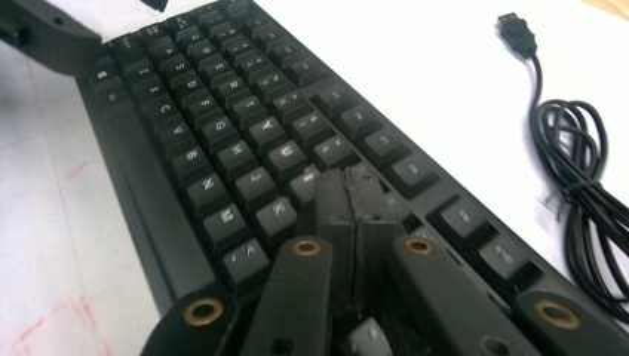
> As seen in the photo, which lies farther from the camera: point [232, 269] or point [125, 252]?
point [125, 252]
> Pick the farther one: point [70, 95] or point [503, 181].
point [70, 95]
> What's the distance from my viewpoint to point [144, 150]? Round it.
roughly 15 centimetres
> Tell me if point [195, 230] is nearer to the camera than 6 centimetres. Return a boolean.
false
